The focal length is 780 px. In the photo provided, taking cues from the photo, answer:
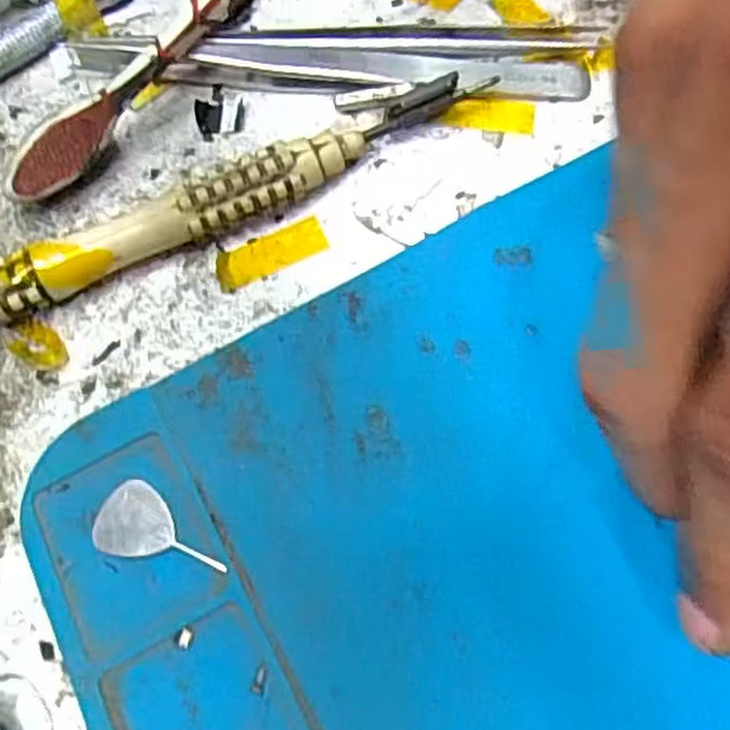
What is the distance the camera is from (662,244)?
10.4 centimetres

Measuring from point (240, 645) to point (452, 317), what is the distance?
0.249 ft

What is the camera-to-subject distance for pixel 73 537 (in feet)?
0.489

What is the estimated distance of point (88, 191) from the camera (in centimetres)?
18.4

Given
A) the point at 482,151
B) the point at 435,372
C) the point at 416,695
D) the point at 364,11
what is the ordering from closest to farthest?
the point at 416,695 → the point at 435,372 → the point at 482,151 → the point at 364,11

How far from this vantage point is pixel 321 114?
18.9 centimetres

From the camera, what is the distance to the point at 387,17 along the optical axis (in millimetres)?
202

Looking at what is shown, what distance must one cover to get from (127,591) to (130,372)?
46 millimetres

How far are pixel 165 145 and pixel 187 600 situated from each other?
0.357 ft

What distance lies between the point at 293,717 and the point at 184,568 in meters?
0.033

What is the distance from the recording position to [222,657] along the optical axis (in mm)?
139

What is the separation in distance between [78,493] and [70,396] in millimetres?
22

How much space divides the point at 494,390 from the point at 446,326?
17mm

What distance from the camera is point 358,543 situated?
0.484 feet

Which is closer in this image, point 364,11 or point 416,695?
point 416,695

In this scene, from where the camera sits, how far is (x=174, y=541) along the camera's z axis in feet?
0.485

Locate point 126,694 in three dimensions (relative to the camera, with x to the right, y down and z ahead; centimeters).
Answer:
(-4.2, 5.7, 13.7)

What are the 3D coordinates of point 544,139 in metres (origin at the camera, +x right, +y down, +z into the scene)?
(0.042, -0.054, 0.183)

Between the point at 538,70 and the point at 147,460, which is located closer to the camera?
the point at 147,460

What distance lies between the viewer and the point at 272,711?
0.443ft

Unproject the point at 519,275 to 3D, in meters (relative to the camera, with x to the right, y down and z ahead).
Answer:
(0.033, -0.019, 0.166)

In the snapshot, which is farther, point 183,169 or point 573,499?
point 183,169

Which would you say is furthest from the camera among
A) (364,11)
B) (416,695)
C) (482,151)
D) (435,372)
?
(364,11)
